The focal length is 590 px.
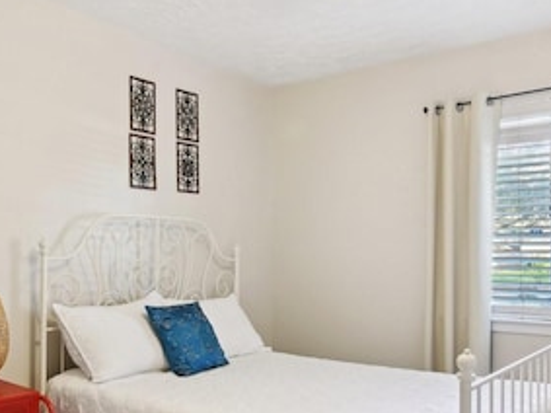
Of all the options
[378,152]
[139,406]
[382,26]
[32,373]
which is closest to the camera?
[139,406]

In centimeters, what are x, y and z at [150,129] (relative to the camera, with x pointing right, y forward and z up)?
(-73, 346, 43)

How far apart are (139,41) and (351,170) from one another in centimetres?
157

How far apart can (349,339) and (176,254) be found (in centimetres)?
130

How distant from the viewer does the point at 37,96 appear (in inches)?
115

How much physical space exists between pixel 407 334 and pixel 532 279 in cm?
79

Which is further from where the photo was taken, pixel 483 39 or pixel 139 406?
pixel 483 39

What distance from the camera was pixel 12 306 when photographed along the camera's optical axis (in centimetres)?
271

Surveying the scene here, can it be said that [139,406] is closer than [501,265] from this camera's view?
Yes

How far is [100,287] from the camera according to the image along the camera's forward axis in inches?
122

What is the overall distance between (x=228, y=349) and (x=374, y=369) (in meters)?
0.80

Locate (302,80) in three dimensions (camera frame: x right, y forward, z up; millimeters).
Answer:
(182, 4275, 863)

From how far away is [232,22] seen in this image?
3243 mm

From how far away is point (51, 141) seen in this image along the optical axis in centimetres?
295

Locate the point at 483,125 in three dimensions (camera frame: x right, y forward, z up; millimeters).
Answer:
(1169, 3454, 441)

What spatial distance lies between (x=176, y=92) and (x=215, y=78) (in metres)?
0.40

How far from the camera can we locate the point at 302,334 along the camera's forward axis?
4.12 meters

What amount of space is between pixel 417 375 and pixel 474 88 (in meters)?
1.74

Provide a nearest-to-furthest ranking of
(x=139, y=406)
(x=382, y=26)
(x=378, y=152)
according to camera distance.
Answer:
1. (x=139, y=406)
2. (x=382, y=26)
3. (x=378, y=152)

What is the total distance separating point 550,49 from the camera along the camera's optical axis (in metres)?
3.37

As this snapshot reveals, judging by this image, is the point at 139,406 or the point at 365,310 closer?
the point at 139,406

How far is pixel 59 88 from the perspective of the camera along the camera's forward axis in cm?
300

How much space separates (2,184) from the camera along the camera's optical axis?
2725 millimetres
